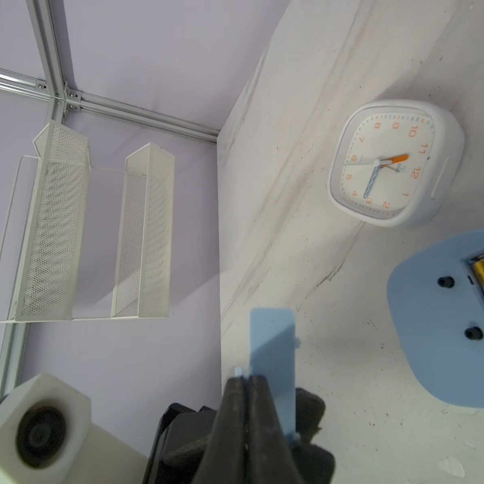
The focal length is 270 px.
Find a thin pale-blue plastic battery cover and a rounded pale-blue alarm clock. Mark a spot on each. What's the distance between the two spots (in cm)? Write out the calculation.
Thin pale-blue plastic battery cover: at (271, 339), depth ≈ 9.8 cm
Rounded pale-blue alarm clock: at (448, 347), depth ≈ 16.7 cm
Offset in the image plane ≈ 11.9 cm
Depth offset = 16.7 − 9.8 = 6.9 cm
Distance = √(offset in the image plane² + depth offset²) = √(11.9² + 6.9²) = 13.8 cm
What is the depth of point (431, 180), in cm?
19.0
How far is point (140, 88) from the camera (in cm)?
64.9
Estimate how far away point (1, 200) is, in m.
0.555
